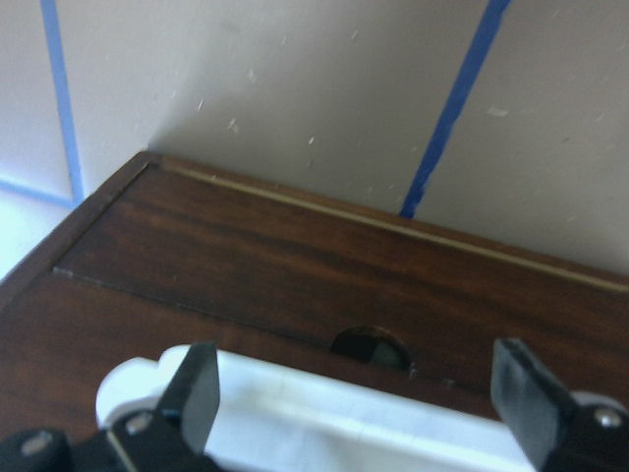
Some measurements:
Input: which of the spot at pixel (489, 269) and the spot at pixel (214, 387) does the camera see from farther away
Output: the spot at pixel (489, 269)
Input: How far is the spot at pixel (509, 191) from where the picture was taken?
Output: 0.280 m
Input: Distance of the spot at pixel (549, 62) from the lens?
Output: 0.232 m
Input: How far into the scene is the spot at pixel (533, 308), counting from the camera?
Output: 0.275 m
